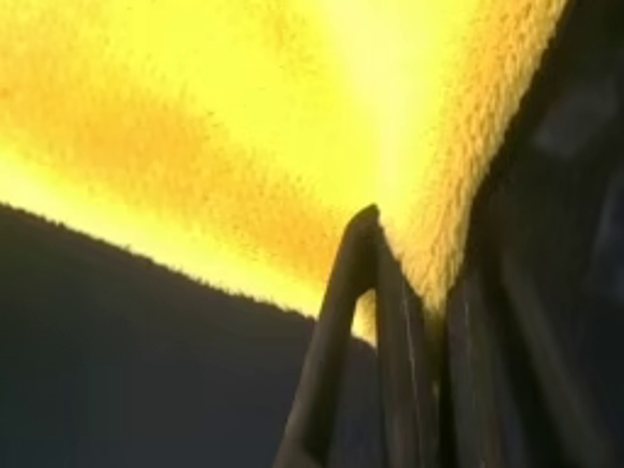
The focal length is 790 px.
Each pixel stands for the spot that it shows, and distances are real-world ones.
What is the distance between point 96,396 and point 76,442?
0.014 meters

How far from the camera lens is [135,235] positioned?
0.525ft

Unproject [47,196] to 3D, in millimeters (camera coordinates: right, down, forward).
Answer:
(-54, -8, 167)

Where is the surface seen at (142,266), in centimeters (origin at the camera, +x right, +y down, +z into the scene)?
(-3.5, 0.7, 16.7)

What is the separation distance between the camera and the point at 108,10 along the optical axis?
0.499 ft

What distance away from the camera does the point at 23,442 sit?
0.631 feet

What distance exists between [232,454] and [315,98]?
0.077 metres

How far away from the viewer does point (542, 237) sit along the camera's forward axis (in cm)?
12.7

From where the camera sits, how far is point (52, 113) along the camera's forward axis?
16.3 centimetres

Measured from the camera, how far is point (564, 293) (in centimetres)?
12.7

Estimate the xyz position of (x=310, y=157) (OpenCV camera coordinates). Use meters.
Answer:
(0.000, -0.014, 0.143)

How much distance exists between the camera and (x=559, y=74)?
0.122 meters

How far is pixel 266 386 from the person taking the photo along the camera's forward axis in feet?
0.525

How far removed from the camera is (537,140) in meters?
0.125

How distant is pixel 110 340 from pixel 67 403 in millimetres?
22
